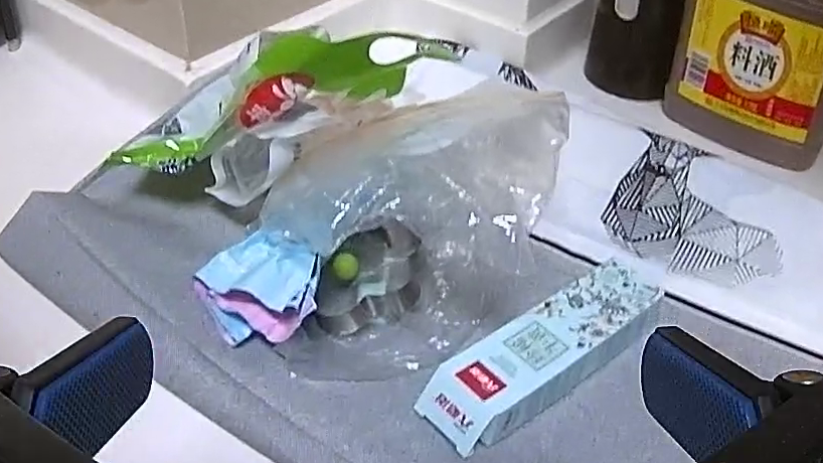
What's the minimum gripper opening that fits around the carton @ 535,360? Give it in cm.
4.6 cm.

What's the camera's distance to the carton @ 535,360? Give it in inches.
13.8 in.

